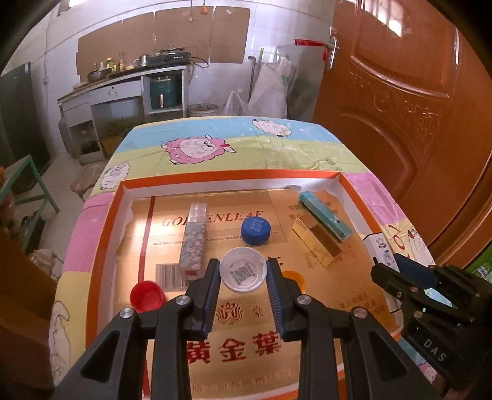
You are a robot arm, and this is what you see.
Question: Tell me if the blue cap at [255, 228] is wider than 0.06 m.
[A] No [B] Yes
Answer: [A]

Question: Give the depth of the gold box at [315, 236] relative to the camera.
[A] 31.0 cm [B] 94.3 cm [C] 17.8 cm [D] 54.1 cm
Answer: [C]

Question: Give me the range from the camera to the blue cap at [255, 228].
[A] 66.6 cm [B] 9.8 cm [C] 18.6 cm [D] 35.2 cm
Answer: [C]

